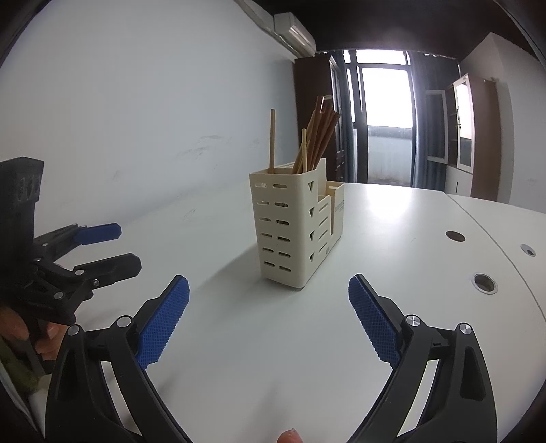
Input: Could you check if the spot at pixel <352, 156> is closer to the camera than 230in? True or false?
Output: True.
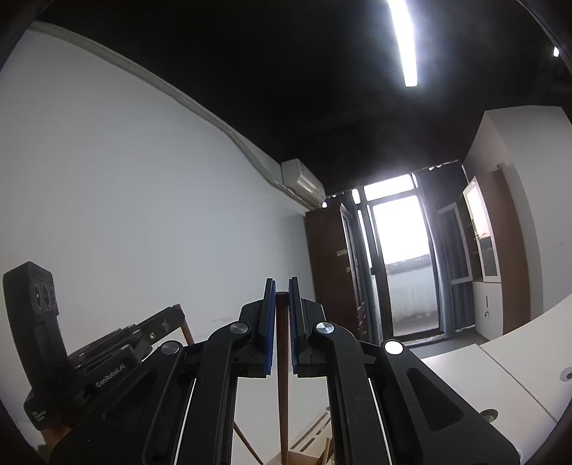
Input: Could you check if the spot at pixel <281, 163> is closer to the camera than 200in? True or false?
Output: True.
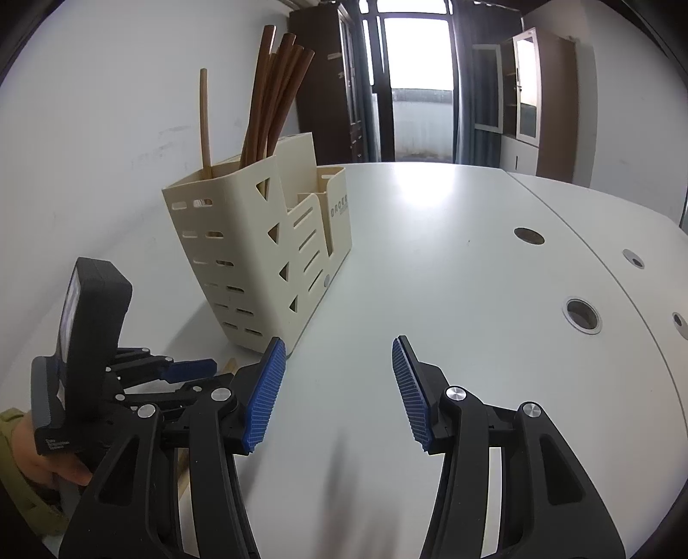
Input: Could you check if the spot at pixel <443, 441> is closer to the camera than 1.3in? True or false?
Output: False.
